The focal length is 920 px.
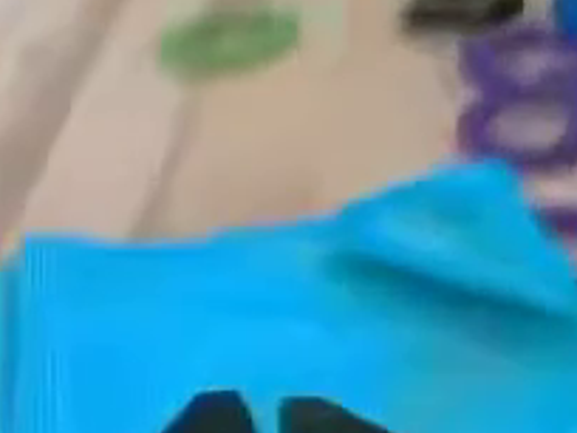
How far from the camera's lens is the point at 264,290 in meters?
0.258

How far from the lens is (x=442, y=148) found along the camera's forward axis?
1.095 ft

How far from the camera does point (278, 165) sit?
0.334 metres

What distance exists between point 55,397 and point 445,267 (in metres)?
0.108

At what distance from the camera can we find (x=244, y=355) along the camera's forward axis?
24.0 centimetres

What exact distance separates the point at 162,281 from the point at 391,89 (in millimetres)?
146

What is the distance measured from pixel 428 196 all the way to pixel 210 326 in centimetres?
7.7

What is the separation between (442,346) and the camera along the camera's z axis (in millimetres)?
237

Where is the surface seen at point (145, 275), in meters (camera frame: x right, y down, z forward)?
(-0.042, 0.018, 0.269)

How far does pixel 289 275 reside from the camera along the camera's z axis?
0.862ft

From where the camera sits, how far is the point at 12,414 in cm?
23.3

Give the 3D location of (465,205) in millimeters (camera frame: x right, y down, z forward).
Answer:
(50, -3, 276)

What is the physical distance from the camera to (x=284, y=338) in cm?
24.4
